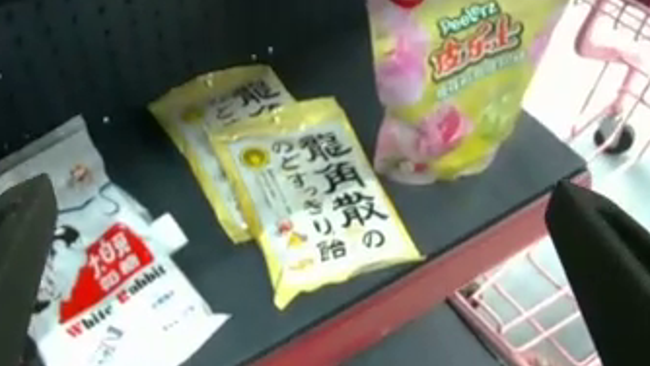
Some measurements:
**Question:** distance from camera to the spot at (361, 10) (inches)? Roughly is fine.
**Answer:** 28 in from the camera.

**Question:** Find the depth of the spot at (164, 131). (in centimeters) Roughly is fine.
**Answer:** Approximately 61 cm.

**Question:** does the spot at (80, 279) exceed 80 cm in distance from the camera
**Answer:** no

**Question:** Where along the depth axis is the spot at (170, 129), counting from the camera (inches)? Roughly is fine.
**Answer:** Somewhere near 24 in.

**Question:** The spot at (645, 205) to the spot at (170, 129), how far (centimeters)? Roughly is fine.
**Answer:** Around 96 cm, point to point.

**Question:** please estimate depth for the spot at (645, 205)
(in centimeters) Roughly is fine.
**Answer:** Estimated at 123 cm.

